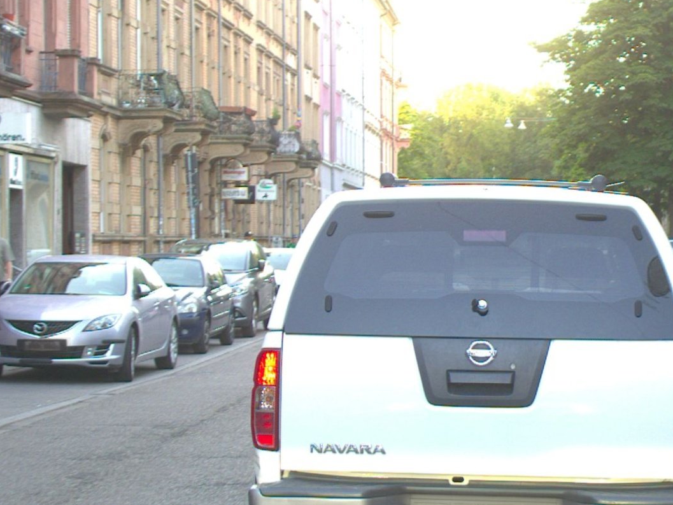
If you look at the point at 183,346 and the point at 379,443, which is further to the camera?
the point at 183,346

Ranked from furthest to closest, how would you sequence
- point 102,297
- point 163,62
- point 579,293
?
point 163,62 > point 102,297 > point 579,293

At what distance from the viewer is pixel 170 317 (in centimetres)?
2628

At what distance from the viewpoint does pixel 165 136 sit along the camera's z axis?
52.8 meters

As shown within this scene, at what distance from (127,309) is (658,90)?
122 feet

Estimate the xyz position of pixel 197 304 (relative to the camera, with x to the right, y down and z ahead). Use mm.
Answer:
(-1804, 660, 28274)

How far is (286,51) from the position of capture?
76.2m

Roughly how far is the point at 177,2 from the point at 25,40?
58.9 feet

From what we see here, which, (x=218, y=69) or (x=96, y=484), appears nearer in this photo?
(x=96, y=484)

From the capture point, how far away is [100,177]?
150 feet

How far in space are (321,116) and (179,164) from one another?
75.8ft

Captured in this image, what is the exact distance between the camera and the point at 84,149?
43.5 m

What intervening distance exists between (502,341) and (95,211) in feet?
126

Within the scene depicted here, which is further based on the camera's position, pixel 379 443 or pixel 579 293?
pixel 579 293

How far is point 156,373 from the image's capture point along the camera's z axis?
26156 mm

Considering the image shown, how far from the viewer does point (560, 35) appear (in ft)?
209

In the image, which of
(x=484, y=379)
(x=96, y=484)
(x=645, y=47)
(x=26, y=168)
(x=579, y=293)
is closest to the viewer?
(x=484, y=379)

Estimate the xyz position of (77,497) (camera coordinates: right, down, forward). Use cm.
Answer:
(-155, 146, 1311)

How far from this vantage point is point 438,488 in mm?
7868

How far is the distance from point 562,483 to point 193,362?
20.8m

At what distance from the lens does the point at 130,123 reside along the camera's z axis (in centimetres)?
4840

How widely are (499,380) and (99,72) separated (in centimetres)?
3542

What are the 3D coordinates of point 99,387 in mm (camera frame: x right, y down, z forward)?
(-2550, 1438, 23458)
